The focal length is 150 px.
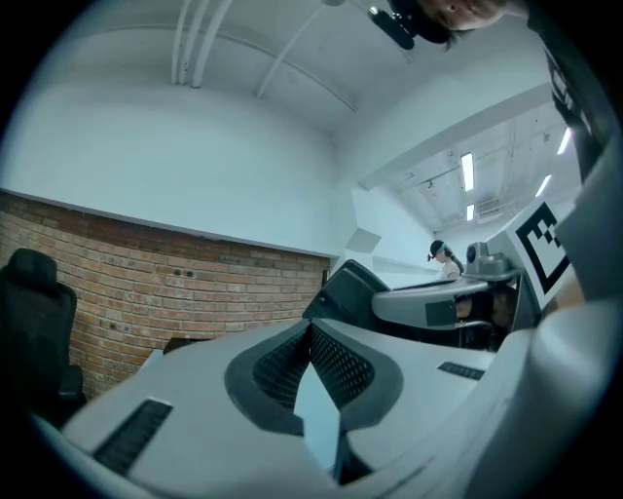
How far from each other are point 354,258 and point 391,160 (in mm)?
904

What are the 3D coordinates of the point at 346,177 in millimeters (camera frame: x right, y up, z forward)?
(329, 659, 1303)

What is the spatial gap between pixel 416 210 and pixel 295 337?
14.702 ft

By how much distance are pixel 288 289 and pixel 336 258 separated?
482 mm

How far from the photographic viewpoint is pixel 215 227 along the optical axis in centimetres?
68.9

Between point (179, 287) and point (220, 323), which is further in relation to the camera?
point (220, 323)

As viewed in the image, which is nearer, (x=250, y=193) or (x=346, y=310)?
(x=346, y=310)

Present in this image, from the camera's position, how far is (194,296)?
2.110 ft

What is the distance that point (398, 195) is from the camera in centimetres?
282.6

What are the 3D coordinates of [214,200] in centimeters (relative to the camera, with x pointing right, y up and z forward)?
(-54.1, 26.0, 71.1)

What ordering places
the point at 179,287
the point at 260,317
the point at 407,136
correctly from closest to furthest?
the point at 179,287 < the point at 260,317 < the point at 407,136

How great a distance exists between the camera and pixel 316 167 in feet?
4.387

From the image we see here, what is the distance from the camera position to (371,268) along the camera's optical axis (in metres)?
1.333

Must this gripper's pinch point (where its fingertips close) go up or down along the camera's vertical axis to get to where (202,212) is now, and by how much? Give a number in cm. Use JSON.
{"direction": "up", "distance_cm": 23.3}

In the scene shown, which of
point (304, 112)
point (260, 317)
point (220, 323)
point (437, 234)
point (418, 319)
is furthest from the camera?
point (437, 234)

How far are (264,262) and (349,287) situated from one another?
0.867 meters

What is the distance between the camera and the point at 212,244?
0.771 metres

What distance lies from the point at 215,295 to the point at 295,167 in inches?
44.45

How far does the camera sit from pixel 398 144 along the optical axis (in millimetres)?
978

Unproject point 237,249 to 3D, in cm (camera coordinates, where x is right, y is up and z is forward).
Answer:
(-46.5, -1.4, 85.6)

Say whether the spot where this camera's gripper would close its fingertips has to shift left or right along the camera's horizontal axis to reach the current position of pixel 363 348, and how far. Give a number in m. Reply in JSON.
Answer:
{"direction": "right", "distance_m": 0.018}

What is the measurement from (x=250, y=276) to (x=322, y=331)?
0.884m

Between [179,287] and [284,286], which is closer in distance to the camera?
[179,287]

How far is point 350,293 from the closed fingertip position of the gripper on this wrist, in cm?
5.5

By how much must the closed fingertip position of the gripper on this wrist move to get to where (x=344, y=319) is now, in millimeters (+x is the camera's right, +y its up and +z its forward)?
(27, -26, 38)

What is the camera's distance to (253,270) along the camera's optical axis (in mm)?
888

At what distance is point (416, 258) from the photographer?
2.505 metres
